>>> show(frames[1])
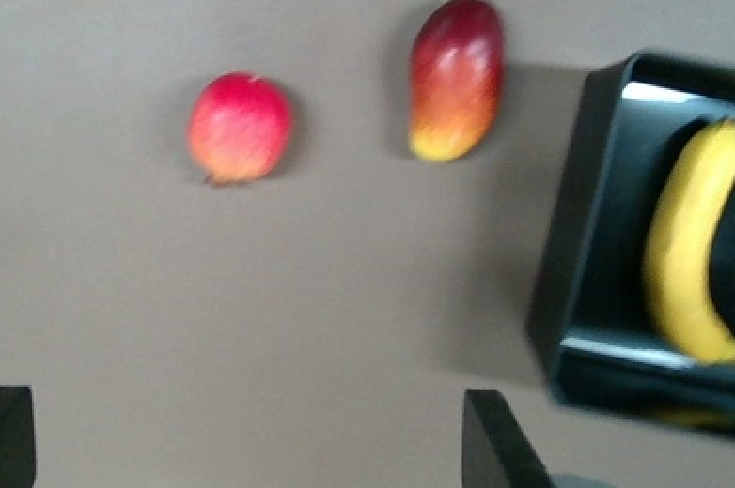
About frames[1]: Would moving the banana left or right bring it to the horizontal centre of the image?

left

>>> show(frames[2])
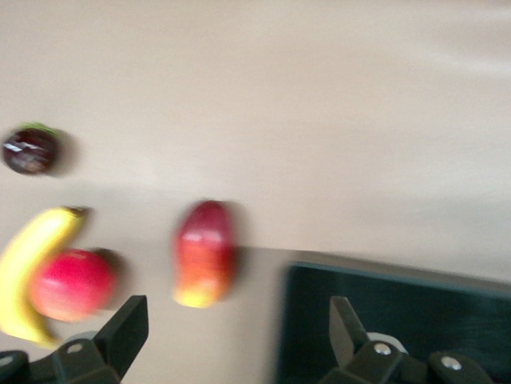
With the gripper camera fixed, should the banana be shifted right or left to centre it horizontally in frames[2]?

right

